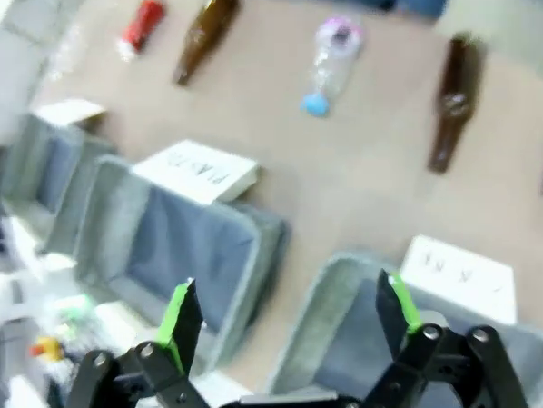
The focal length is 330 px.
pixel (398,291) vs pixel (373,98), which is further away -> pixel (373,98)
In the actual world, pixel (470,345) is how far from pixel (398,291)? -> 4.1 cm
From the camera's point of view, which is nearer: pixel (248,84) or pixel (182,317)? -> pixel (182,317)
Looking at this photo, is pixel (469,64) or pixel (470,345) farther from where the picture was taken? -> pixel (469,64)
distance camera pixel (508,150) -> 31.0 cm
